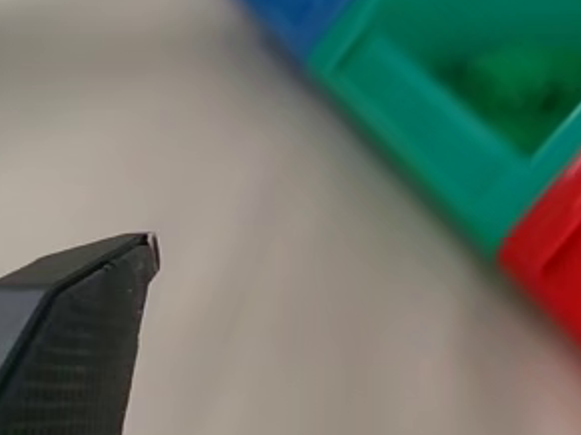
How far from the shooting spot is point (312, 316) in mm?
237

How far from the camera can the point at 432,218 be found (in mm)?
275

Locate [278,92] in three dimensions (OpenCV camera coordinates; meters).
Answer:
(-0.004, -0.053, 0.337)

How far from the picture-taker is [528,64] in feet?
1.01

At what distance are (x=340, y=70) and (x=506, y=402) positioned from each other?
13.8 cm

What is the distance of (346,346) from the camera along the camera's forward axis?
228mm

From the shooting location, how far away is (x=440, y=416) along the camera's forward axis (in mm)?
210

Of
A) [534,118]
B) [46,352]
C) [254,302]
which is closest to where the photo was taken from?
[46,352]

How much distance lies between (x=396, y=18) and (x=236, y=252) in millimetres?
112

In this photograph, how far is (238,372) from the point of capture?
0.22m

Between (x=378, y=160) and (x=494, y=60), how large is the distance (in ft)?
0.20

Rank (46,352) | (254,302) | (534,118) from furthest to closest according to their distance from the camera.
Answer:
(534,118), (254,302), (46,352)

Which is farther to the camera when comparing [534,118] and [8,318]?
[534,118]

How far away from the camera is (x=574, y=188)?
21.2 cm

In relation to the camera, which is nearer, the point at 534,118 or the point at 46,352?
the point at 46,352

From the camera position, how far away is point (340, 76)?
0.954 ft

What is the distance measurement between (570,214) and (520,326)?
0.139ft

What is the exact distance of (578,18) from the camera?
1.137 ft

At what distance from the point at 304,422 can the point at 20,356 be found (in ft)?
0.48

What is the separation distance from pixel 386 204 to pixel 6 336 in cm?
21.7

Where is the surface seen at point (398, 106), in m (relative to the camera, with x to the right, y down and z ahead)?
(0.037, -0.038, 0.268)

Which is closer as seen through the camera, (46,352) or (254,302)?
(46,352)

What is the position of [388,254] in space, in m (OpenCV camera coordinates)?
(0.033, 0.012, 0.260)
